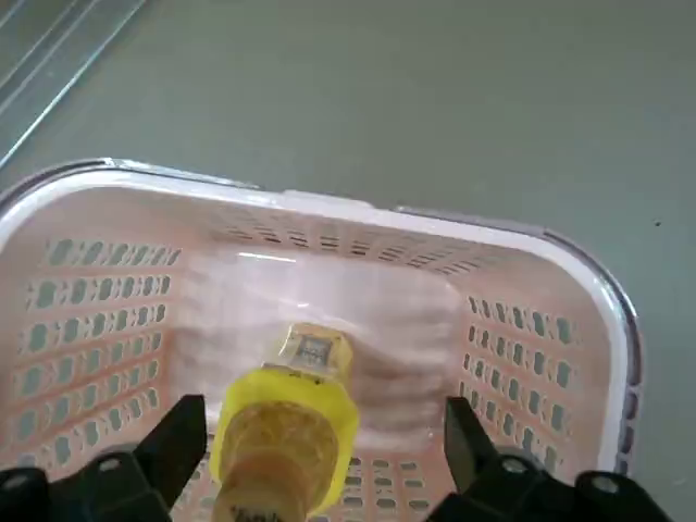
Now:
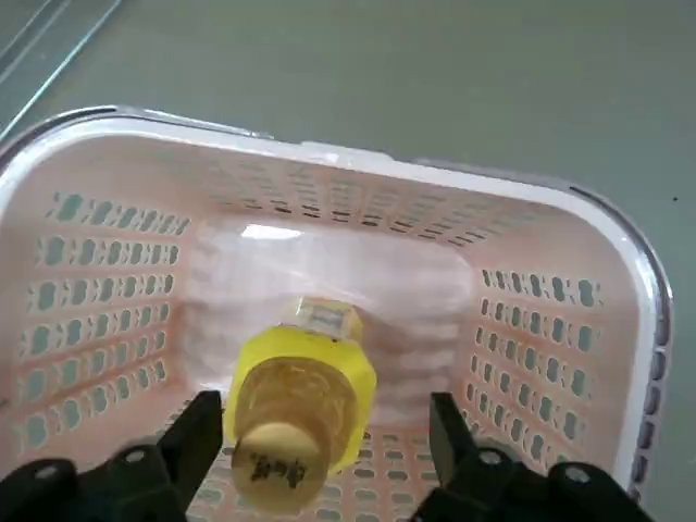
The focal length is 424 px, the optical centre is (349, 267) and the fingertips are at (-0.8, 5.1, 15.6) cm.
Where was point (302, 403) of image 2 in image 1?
[282, 451]
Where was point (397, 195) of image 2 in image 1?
[379, 235]
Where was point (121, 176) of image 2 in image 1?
[111, 219]
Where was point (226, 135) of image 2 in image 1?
[211, 185]
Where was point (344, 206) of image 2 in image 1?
[331, 239]
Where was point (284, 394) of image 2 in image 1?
[265, 442]
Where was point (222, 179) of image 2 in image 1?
[210, 218]
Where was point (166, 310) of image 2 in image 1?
[159, 338]
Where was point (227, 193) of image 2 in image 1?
[217, 227]
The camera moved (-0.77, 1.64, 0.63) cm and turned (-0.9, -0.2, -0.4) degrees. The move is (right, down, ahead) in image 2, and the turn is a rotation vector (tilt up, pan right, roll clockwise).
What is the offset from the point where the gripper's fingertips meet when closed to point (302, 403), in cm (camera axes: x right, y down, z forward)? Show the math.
In image 1: (282, 451)
Lens distortion: small
Without the rotation = (282, 451) rotated by (0.9, 0.2, 0.4) degrees = (283, 443)
Disparity in y = 443 - 403 = 40 px
Pixels from centre = 443 - 267 = 176 px
Depth = (focal length * move down - pixels from centre * move ahead) / disparity = (424 * 1.64 - 176 * 0.63) / 40 = (695.36 - 110.88) / 40 = 584.48 / 40 = 14.6 cm
Right of the camera = (x - centre x) * depth / focal length = (302 - 349) * 14.6 / 424 = -1.6 cm
Down from the camera = (y - centre y) * depth / focal length = (403 - 267) * 14.6 / 424 = 4.7 cm
Offset = (right, down, depth) - fingertips = (-1.6, 4.7, 14.6) - (-0.8, 5.1, 15.6) = (-0.8, -0.4, -1.0) cm
Would the fingertips close on that exact spot? yes
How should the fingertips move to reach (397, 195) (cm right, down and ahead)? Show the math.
In image 1: (379, 235)
Lens distortion: small
Without the rotation = (379, 235) rotated by (0.9, 0.2, 0.4) degrees = (381, 229)
Disparity in y = 229 - 195 = 34 px
Pixels from centre = 229 - 267 = -38 px
Depth = (focal length * move down - pixels from centre * move ahead) / disparity = (424 * 1.64 - (-38) * 0.63) / 34 = (695.36 - (-23.94)) / 34 = 719.3 / 34 = 21.2 cm
Right of the camera = (x - centre x) * depth / focal length = (397 - 349) * 21.2 / 424 = 2.4 cm
Down from the camera = (y - centre y) * depth / focal length = (195 - 267) * 21.2 / 424 = -3.6 cm
Offset = (right, down, depth) - fingertips = (2.4, -3.6, 21.2) - (-0.8, 5.1, 15.6) = (3.2, -8.7, 5.6) cm
Would the fingertips close on that exact spot? no
